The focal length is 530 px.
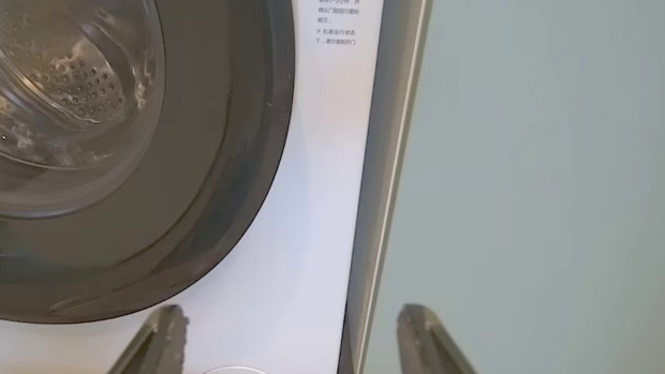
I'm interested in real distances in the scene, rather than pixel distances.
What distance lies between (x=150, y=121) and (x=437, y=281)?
0.32 meters

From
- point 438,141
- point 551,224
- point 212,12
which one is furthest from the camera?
point 551,224

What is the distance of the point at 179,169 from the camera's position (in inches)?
16.56

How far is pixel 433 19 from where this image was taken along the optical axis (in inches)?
16.48

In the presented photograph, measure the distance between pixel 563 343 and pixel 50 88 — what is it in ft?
1.92

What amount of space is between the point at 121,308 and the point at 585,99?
0.45 m

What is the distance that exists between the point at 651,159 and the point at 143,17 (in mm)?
449

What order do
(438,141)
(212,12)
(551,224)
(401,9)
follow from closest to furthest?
(212,12)
(401,9)
(438,141)
(551,224)

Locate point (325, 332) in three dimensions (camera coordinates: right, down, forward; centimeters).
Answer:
(-0.8, 15.6, 54.9)

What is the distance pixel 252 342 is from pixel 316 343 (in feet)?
0.23

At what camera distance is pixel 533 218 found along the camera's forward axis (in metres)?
0.51

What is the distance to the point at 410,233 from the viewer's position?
51.1cm

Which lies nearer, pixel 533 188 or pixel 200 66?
pixel 200 66

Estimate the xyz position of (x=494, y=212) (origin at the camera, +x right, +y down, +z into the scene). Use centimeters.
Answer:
(15.1, 2.5, 50.8)

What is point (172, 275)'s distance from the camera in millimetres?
453

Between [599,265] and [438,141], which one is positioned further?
[599,265]

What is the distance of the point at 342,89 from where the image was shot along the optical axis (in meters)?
0.42

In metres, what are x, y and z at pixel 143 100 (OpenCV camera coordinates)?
(-0.158, -0.072, 0.433)

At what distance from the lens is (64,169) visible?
1.509 ft

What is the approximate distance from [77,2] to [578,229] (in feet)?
1.59

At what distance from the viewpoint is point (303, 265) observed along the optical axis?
0.50 m

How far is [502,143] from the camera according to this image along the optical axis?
0.47 metres

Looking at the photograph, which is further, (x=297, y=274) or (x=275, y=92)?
(x=297, y=274)
